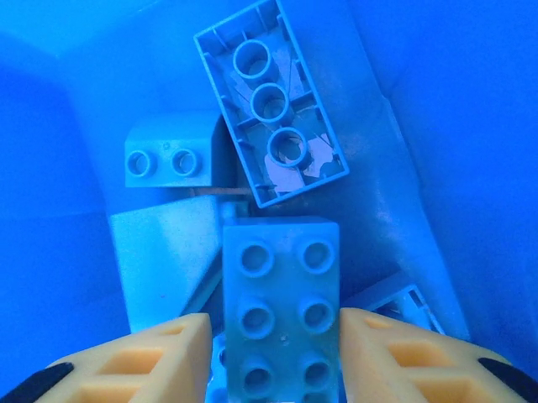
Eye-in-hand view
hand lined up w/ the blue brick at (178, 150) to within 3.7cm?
no
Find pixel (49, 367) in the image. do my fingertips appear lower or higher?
higher
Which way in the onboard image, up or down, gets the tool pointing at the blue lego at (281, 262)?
up
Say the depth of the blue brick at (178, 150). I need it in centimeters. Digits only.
10
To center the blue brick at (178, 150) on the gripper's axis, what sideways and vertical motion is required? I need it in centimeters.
3 to the left / 4 up
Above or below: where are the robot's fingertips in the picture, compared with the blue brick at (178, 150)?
below
